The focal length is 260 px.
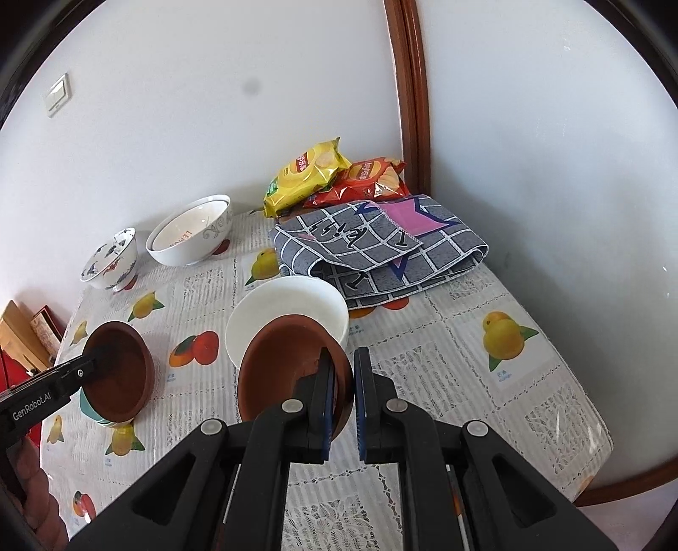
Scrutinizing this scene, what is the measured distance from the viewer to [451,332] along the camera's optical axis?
272mm

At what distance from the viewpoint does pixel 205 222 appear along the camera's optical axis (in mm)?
504

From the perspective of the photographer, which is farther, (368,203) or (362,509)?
(368,203)

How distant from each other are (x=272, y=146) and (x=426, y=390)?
54.9 cm

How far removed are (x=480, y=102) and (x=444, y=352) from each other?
0.428 m

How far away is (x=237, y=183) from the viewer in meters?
0.527

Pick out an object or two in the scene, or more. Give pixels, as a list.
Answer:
- blue plates (90, 410)

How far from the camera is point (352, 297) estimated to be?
0.975 feet

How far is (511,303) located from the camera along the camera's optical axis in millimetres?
283

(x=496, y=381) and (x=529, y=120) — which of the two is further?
(x=529, y=120)

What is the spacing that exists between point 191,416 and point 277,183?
0.415m

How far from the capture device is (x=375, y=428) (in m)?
0.072

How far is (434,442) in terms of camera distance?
0.199 feet

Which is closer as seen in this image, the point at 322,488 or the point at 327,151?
the point at 322,488

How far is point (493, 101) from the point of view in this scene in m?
0.301

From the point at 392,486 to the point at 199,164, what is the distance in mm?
645

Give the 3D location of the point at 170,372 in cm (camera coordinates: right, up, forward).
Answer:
(-22.7, -10.9, 27.4)

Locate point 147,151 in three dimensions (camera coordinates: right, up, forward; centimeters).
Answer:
(-44.0, 30.7, 39.6)
